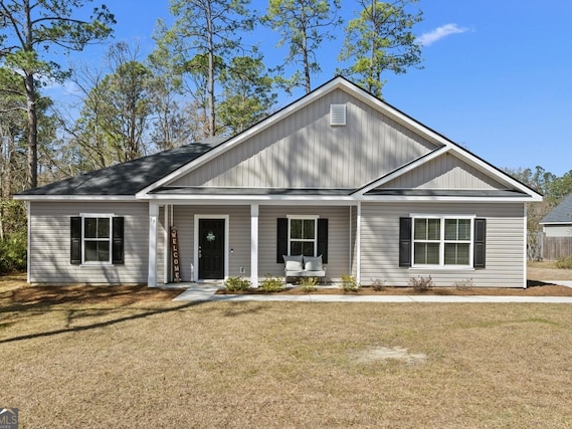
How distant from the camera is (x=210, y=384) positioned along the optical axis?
488 centimetres

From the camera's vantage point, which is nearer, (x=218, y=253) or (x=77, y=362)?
(x=77, y=362)

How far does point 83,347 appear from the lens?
633 centimetres

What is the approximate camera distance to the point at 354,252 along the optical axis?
12.8 m

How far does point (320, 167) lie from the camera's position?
1291 cm

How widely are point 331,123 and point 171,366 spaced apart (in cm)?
947

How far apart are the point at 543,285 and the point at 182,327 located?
11.9 m

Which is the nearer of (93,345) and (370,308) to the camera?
(93,345)

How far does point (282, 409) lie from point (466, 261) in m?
9.84

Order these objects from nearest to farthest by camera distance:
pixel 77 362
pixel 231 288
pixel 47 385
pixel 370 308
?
pixel 47 385
pixel 77 362
pixel 370 308
pixel 231 288

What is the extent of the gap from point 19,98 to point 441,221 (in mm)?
19614

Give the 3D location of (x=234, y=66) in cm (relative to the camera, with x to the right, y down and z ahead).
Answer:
(-333, -957, 2546)

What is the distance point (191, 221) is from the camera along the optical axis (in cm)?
1321

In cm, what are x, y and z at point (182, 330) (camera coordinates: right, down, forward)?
(-199, 221, 750)

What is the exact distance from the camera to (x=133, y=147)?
2833 cm

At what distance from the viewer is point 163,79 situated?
1108 inches

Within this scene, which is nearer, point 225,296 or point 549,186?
point 225,296

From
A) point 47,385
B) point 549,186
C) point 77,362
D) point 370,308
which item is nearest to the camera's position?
point 47,385

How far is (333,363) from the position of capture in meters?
5.74

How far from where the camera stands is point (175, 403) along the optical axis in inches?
170

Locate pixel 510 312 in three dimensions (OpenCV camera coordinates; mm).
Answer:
(5182, 2279, 9247)

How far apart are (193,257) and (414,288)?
283 inches

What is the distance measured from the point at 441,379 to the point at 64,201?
40.1ft
